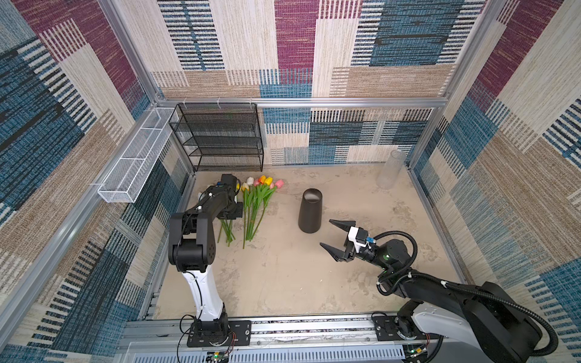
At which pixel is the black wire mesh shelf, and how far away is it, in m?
(215, 140), 1.139 m
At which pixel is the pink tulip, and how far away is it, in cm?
(279, 184), 112.8 cm
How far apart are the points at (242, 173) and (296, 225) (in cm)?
42.8
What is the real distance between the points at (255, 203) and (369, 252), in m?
0.563
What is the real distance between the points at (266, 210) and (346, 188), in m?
0.417
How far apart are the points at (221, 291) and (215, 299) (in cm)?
21.9
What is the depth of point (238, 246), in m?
0.945
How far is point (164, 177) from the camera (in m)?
1.014
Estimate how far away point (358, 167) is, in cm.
124.6
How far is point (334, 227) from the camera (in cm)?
74.6
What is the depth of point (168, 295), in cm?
82.8
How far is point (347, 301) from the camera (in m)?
0.815
